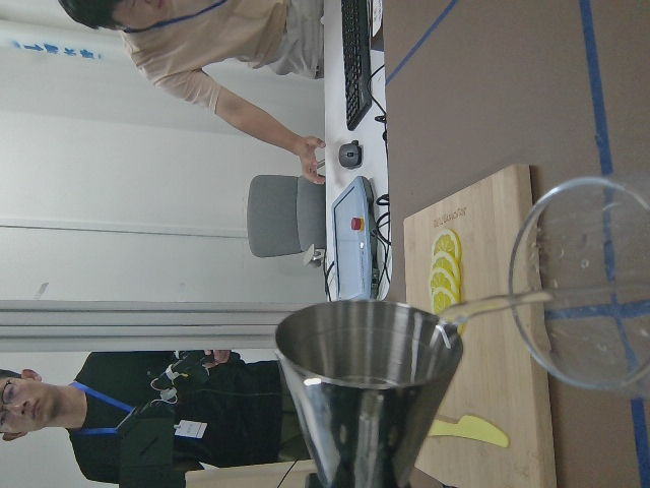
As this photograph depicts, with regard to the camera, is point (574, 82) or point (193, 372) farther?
point (193, 372)

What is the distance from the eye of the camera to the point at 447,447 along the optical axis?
53.4 centimetres

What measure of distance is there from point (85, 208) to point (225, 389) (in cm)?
144.5

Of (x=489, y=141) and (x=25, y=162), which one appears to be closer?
(x=489, y=141)

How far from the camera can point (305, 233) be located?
2.267m

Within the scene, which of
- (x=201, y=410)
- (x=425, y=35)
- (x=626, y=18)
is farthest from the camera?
(x=201, y=410)

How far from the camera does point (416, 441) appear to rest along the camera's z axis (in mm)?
178

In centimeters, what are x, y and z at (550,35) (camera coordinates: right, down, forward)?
(20.4, -19.2, 42.7)

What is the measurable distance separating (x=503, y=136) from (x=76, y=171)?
2.502m

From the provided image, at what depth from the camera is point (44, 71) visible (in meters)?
2.520

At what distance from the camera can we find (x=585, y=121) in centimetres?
38.7

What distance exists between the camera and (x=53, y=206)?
2.421 meters

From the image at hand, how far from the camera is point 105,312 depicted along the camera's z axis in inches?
23.16

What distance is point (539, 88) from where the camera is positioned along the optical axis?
438 mm

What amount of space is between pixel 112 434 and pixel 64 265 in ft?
4.168

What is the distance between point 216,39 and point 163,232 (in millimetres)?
1325

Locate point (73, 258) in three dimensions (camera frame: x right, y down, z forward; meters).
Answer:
(-1.281, 0.061, 2.401)

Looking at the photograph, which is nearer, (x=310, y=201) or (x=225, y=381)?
(x=225, y=381)

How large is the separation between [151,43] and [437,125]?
43.00 inches

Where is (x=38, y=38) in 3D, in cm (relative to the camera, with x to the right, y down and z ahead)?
(-136.7, -99.1, 223.3)

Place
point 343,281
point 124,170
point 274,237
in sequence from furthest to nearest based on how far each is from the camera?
point 124,170
point 274,237
point 343,281

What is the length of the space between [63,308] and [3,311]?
0.210 ft

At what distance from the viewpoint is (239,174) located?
2701 mm
